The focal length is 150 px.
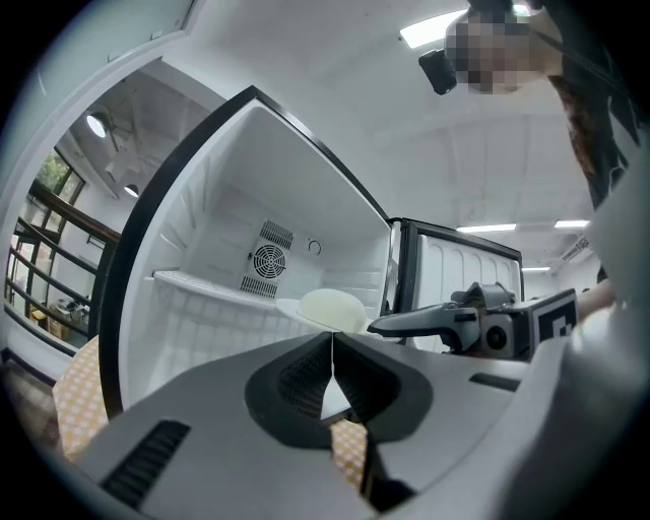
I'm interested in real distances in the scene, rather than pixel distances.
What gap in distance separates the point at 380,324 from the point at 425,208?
3956mm

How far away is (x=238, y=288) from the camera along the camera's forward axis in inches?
12.22

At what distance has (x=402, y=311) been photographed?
28.0 centimetres

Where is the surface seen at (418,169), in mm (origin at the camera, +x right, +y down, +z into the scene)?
(1714, -1706, 2381)

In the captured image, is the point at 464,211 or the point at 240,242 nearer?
the point at 240,242

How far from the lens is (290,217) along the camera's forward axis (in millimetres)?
399

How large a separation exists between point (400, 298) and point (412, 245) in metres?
0.121

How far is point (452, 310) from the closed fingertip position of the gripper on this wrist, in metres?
0.115

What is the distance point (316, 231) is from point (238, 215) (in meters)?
0.213

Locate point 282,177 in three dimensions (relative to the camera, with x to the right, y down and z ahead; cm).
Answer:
(-8.4, -15.7, 26.4)

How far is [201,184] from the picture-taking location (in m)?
0.144

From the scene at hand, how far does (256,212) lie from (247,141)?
177 millimetres

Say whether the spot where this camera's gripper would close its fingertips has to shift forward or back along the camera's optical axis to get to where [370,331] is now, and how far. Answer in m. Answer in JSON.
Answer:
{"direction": "forward", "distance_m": 0.038}

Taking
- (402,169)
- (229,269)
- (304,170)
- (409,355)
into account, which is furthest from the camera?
(402,169)

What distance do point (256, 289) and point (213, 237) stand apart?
0.150 m

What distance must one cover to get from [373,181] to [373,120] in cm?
100.7

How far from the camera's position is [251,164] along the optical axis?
237 mm

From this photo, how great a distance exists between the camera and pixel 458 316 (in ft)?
0.380

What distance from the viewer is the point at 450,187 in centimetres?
244.5

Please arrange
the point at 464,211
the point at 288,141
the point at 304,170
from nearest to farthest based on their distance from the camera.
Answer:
1. the point at 288,141
2. the point at 304,170
3. the point at 464,211

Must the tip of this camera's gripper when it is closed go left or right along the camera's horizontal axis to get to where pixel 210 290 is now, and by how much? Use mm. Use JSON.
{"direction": "left", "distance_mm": 133}

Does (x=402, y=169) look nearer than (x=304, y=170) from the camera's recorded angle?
No

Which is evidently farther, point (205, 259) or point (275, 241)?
point (275, 241)

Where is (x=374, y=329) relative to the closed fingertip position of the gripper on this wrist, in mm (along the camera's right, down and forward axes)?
(40, 18, 36)

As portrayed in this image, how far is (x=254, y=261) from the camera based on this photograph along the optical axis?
0.332m

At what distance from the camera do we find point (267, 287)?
0.353m

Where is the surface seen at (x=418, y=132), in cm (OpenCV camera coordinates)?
(145.1, -202.6, 180.1)
